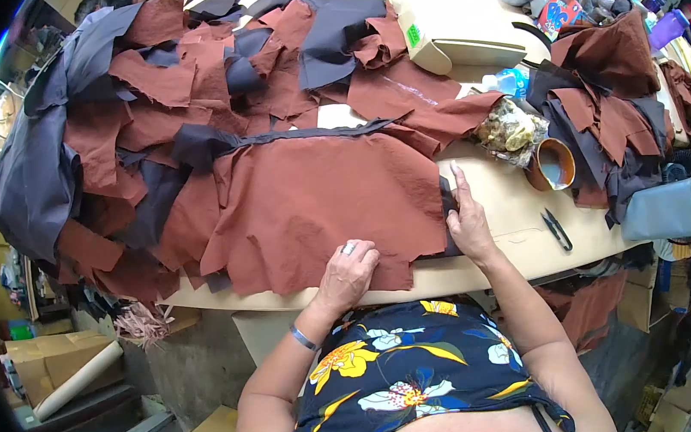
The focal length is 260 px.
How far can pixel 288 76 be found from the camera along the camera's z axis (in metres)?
0.457

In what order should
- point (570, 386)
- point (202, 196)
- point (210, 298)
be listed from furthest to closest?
point (210, 298) → point (202, 196) → point (570, 386)

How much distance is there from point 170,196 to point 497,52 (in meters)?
0.641

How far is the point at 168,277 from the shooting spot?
18.68 inches

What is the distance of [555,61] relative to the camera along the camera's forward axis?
1.169 ft

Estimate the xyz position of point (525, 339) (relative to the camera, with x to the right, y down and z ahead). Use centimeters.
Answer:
(25.3, 17.9, 27.9)

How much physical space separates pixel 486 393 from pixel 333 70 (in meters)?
0.523

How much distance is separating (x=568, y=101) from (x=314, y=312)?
584 mm

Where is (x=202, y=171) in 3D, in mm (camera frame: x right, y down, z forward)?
(-240, -74, 386)

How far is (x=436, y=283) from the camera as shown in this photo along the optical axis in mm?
397

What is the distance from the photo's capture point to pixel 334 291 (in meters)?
0.355

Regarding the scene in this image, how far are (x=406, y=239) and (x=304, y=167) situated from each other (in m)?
0.199

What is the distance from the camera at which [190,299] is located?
466mm

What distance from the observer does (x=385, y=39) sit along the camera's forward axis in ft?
1.353

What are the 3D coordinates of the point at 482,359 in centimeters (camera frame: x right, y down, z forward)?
(13.3, 14.4, 20.6)

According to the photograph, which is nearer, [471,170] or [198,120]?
[198,120]

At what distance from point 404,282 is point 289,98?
388 mm

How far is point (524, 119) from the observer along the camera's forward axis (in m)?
0.334

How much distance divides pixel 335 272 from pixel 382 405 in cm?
20.2

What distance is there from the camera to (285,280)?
1.310 ft

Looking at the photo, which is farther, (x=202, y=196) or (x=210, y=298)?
(x=210, y=298)

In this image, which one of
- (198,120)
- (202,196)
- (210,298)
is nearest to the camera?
(198,120)
